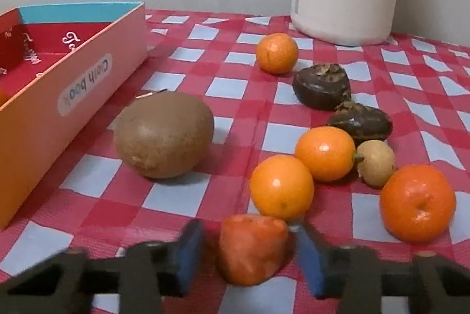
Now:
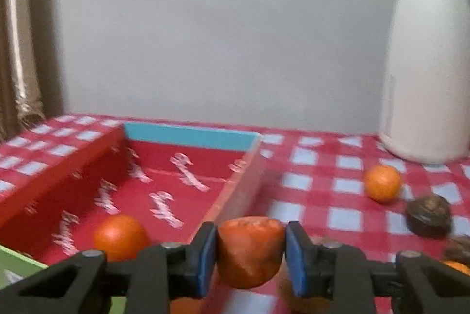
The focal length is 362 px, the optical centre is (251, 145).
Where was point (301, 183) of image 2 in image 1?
[191, 56]
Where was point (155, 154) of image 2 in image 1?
[49, 36]
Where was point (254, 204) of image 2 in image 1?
[133, 74]
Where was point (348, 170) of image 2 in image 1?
[247, 45]
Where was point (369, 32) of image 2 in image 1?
out of view
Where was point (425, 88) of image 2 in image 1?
out of view
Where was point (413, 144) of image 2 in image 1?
[325, 23]
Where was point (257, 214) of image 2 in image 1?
[134, 83]
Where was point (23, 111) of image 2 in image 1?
out of view
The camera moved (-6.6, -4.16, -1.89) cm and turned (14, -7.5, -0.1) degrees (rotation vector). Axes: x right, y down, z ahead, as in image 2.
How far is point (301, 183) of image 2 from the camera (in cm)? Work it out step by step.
Match in image 1: (191, 56)
Lens distortion: small
Corrected for the turn = (191, 56) rotated by (-14, 7.5, 0.1) degrees = (240, 147)
Disparity in x = 240 - 301 = -61 px
Pixels from centre = 240 - 251 = -11 px
Depth = (focal length * move right - pixels from centre * move ahead) / disparity = (362 * (-6.6) - (-11) * (-1.89)) / (-61) = (-2389.2 - 20.79) / (-61) = -2409.99 / (-61) = 39.5 cm
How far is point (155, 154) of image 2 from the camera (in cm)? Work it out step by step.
Match in image 1: (49, 36)
Lens distortion: too large to triangulate
Estimated depth: about 39.9 cm
